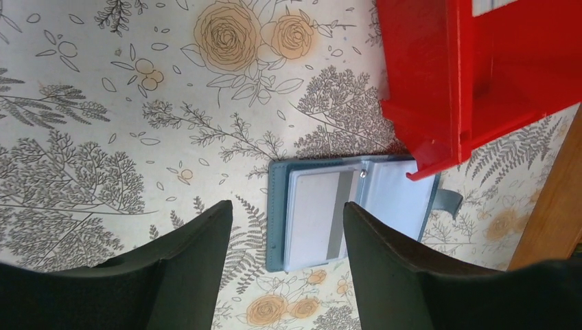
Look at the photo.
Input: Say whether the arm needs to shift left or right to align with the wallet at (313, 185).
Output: right
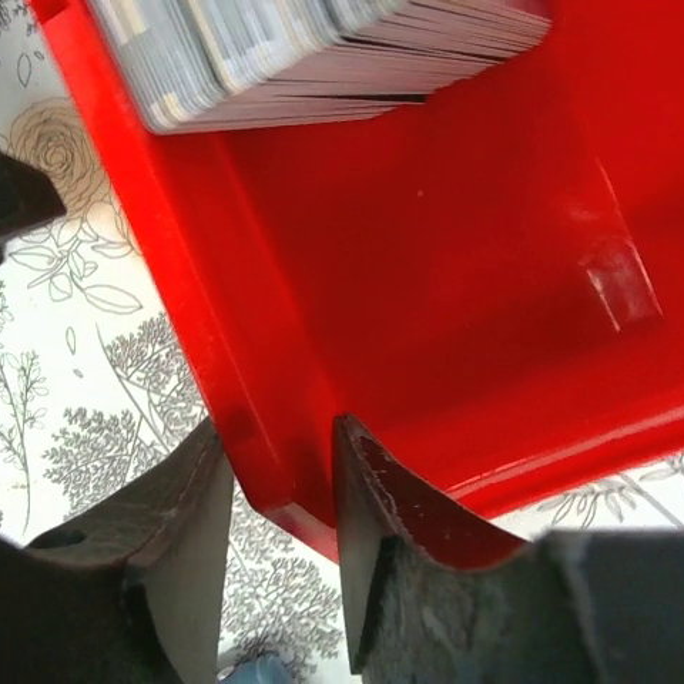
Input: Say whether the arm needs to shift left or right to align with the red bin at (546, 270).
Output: right
